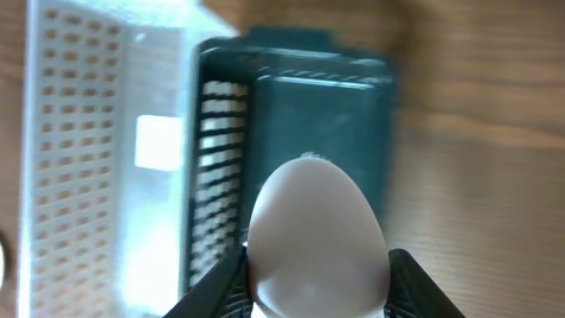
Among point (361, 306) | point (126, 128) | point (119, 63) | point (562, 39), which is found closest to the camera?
point (361, 306)

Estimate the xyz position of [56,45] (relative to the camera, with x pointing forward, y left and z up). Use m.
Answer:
(0.278, 0.158, 0.080)

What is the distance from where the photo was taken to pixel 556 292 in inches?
10.91

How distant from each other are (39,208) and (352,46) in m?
0.259

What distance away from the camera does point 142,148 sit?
0.356 m

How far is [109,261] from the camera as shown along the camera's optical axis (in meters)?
0.369

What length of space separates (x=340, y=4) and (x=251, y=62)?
0.301 feet

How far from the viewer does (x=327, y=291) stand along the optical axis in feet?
0.306

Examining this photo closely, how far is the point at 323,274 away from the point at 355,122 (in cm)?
21.8

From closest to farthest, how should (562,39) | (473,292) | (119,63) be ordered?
(562,39)
(473,292)
(119,63)

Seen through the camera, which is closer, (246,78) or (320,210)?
(320,210)

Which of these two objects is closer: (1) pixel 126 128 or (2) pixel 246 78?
(2) pixel 246 78

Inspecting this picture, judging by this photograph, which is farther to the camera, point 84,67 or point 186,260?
point 84,67

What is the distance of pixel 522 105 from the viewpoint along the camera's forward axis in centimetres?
26.6

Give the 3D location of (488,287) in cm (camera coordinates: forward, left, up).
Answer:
(29.1, -16.1, -10.0)

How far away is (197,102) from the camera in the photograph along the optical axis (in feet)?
0.792

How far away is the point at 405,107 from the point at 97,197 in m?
0.267

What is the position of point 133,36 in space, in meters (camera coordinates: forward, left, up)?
(0.335, 0.127, 0.106)

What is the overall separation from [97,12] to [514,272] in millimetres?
370

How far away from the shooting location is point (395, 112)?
0.958 ft

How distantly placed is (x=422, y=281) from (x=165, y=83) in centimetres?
31.0

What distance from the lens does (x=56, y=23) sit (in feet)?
0.898

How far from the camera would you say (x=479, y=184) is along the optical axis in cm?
28.2
